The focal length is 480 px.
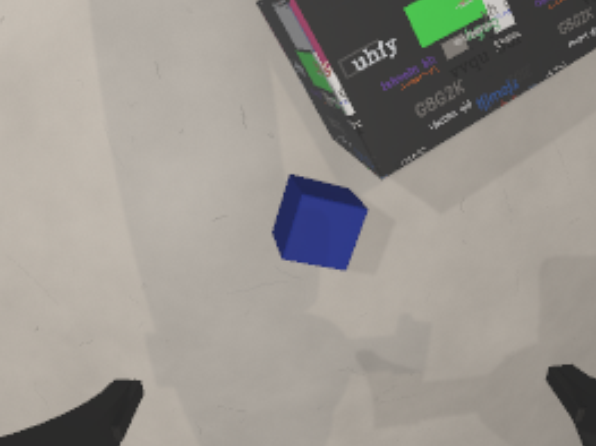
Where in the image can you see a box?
(452, 16)

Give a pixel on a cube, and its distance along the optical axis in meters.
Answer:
[318,223], 0.214 meters

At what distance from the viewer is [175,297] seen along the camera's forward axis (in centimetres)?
25.0

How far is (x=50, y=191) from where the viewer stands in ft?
0.705

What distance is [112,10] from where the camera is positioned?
19.0 centimetres

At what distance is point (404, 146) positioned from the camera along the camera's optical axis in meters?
0.166

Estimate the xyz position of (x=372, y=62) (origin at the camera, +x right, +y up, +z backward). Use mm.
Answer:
(25, 53, -152)

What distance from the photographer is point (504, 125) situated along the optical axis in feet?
0.818

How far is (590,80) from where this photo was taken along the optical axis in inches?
9.81

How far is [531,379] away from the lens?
33.9 cm

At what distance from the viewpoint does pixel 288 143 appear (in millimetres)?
230

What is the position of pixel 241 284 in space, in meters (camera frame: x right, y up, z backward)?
(-0.030, -0.033, -0.254)
